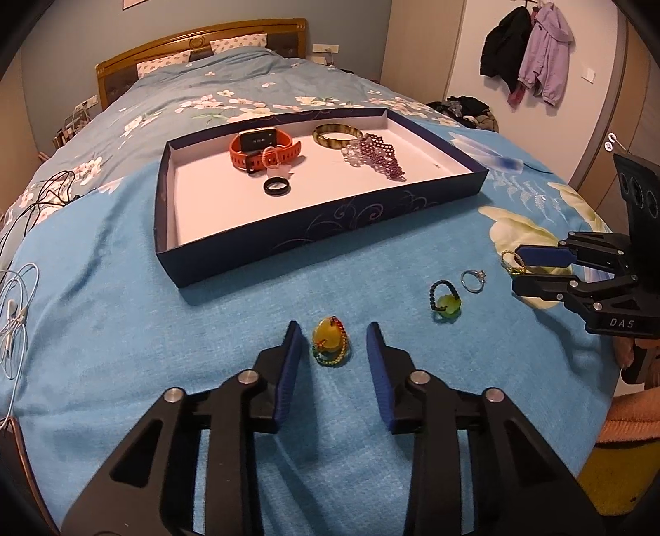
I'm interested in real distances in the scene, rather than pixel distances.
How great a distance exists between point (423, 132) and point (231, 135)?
0.771 feet

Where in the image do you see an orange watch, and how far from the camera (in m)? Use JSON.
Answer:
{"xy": [265, 152], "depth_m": 0.207}

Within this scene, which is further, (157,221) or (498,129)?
(498,129)

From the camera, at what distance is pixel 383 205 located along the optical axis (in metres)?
0.177

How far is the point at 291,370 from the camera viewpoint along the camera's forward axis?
9.1 cm

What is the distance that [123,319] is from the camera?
0.118m

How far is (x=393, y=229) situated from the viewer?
18.8 centimetres

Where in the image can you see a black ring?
(277, 186)

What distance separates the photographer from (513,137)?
1.196 metres

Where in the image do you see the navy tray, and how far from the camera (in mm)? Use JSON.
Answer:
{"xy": [322, 231], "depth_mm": 167}

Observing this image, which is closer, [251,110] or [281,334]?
[281,334]

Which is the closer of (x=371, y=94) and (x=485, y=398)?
(x=485, y=398)

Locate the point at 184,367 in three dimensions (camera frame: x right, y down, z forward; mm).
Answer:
(-77, 53, 108)

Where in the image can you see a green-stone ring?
(444, 299)

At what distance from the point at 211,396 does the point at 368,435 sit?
0.237 feet

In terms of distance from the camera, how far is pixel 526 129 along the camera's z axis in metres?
1.082

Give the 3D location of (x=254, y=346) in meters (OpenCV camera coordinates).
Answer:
(-0.040, 0.042, 0.122)

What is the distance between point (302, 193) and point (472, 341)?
169 millimetres

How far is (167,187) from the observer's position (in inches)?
7.13

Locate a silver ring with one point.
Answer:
[472, 280]

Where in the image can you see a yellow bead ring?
(330, 342)

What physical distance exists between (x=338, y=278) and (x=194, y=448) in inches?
4.73

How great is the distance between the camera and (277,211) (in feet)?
0.619
